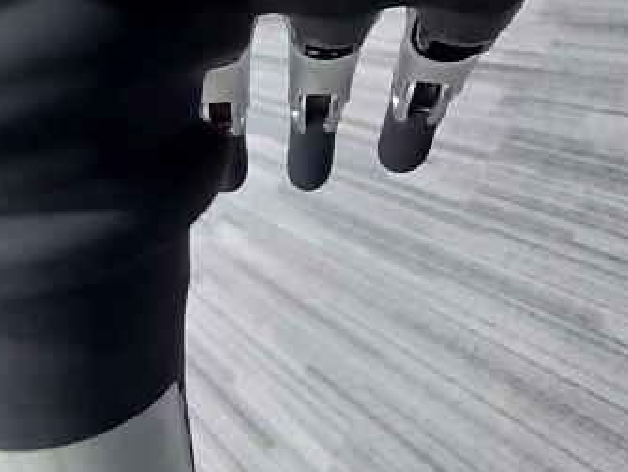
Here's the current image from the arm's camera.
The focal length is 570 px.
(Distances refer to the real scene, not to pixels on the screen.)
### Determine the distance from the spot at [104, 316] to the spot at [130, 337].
0.5 cm

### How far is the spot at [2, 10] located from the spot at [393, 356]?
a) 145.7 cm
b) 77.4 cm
b

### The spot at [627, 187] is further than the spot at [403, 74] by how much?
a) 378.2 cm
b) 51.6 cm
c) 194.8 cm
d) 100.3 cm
b

